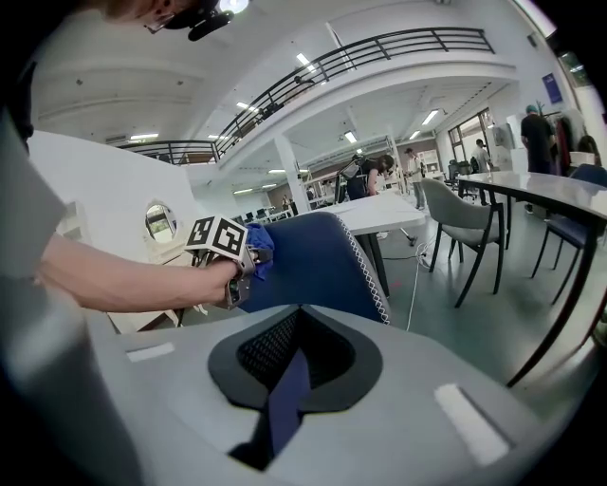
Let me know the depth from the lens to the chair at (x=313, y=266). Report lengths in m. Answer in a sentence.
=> It's roughly 0.291 m from the lens.
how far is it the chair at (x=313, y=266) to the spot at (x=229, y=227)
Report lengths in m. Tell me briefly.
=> About 0.176 m apart.
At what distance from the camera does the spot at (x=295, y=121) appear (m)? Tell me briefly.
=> Maybe 2.435 m.
